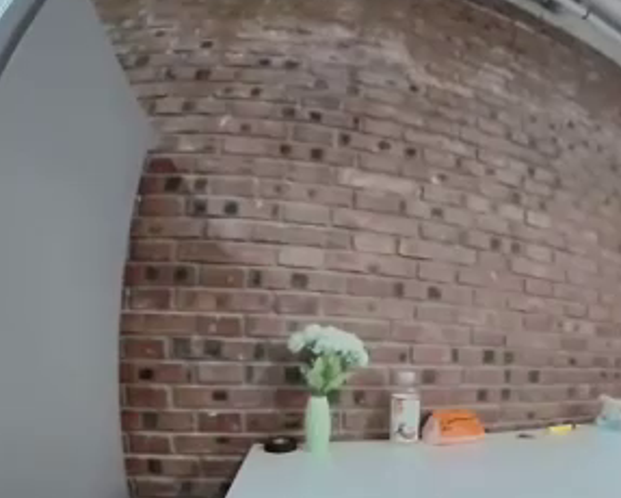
Operator: From where the camera stands, is pixel <611, 427> or pixel <619, 295> closer? Tell me briefly.
Robot: Pixel <611, 427>, it seems.
Operator: I want to know how far pixel <542, 213> is from the camera. I need it in cm. Roughly is fine. Tell me briefly.
Robot: I'd say 93 centimetres.
Operator: i need the depth for pixel <555, 215>
I need it in cm. Roughly is fine. Tell me briefly.
Robot: It's roughly 93 centimetres from the lens.
Operator: Can you tell if pixel <258, 195> is more than 40 centimetres away from the camera? Write 1 for yes and 0 for no.
Robot: 1
Operator: Along the viewing direction, how far away is pixel <371, 369> (cm)? Roughly is fine. Tell me briefly.
Robot: 78 centimetres or so.
Operator: Please report the distance between the lens and pixel <509, 146>. I need it in cm. Roughly is fine. Tell me briefly.
Robot: The camera is 99 centimetres from pixel <509, 146>.
Operator: How far apart are pixel <258, 195> and pixel <619, 295> in real space, point to point (cm)? Roughly is fine. Tell me briefly.
Robot: They're about 127 centimetres apart.
Operator: How far is it from pixel <611, 427> over to pixel <555, 215> (cm)? Roughly is fine. Tell me briefly.
Robot: Close to 74 centimetres.
